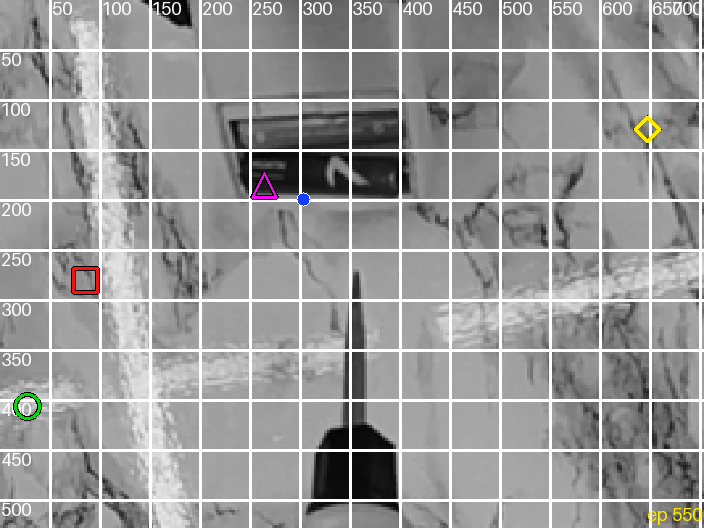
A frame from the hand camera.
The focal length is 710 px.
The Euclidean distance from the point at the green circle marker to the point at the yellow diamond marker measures 23.5cm.
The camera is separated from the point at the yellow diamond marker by 22.4cm.
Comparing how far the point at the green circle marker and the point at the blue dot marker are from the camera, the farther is the point at the green circle marker.
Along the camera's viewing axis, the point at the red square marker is 23.5cm out.
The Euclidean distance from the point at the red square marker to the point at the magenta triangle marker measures 8.9cm.
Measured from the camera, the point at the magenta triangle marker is 18.5cm away.
